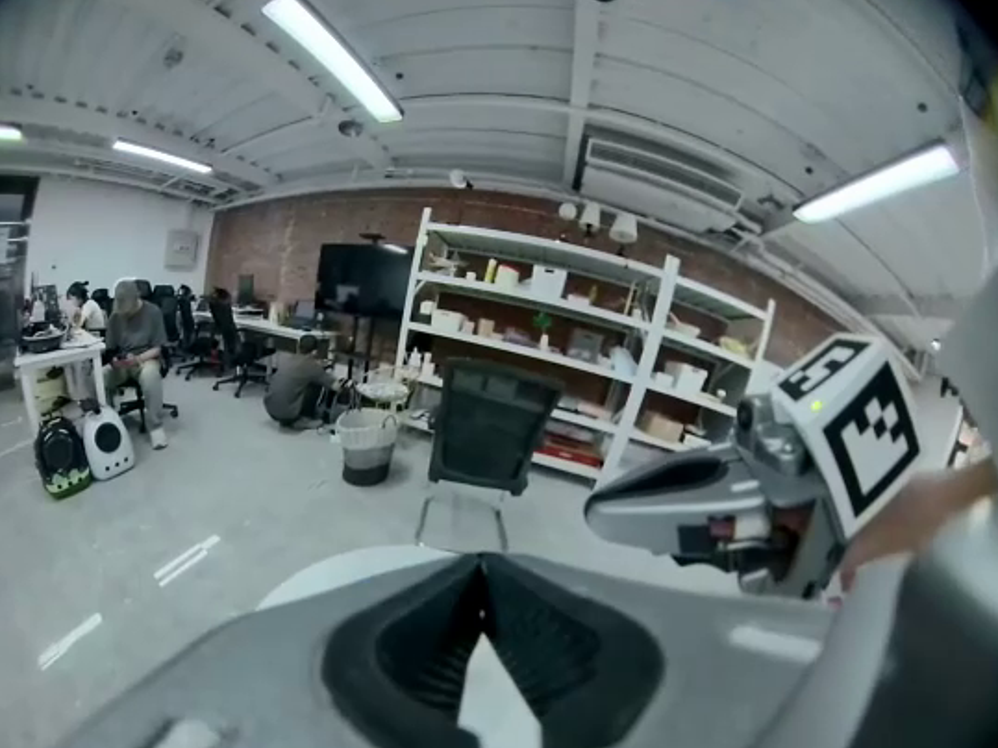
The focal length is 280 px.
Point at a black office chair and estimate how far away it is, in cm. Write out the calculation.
Location: (487, 434)
Opposite edges: (433, 431), (531, 466)
Apparent span = √((531 - 433)² + (466 - 431)²) = 104 px
True span ≈ 46.8 cm
Distance = focal length × true span / apparent span = 280 × 46.8 / 104 = 126.0 cm
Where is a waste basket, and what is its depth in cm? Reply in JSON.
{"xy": [363, 448], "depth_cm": 160.1}
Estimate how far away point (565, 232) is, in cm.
228.7
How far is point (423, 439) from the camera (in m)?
2.530
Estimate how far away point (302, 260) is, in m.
2.966
